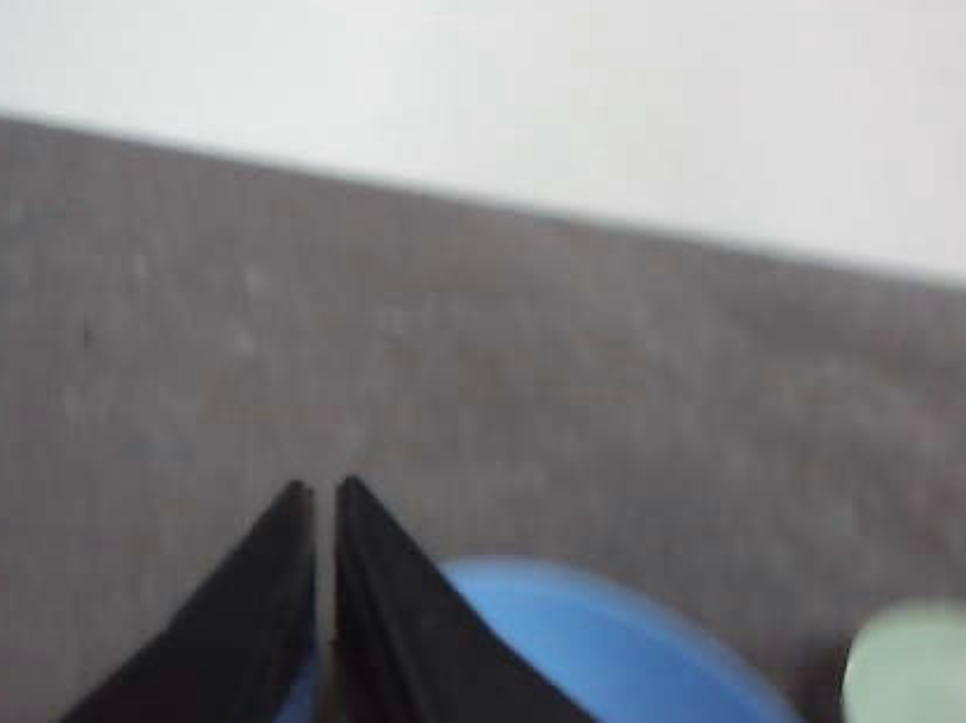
From what the wrist cam shows, up or down to be dead-on the green plate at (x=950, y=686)?
A) down B) up
A

Left or right: where is the green plate relative to the jaws?
A) right B) left
A

Is the blue bowl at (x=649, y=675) inside 50 centimeters of the manipulator's finger tips?
A) Yes B) No
A

How far past the fingertips, in the pointing direction, is the green plate?
A) 10.8 centimeters B) 5.3 centimeters C) 22.0 centimeters
C

